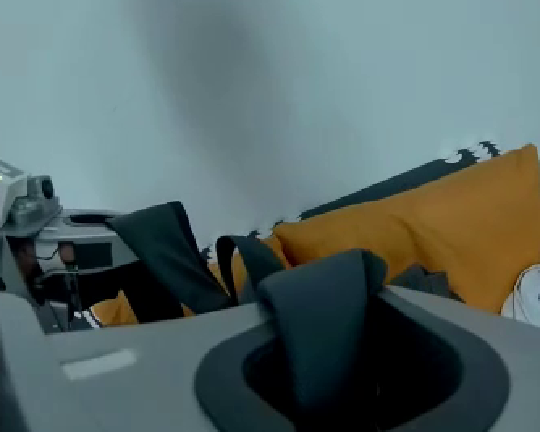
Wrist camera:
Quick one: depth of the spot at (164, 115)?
48.0 cm.

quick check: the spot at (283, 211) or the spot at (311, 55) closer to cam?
The spot at (311, 55).

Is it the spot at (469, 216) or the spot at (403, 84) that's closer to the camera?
The spot at (469, 216).

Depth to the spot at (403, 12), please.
29.8 cm.

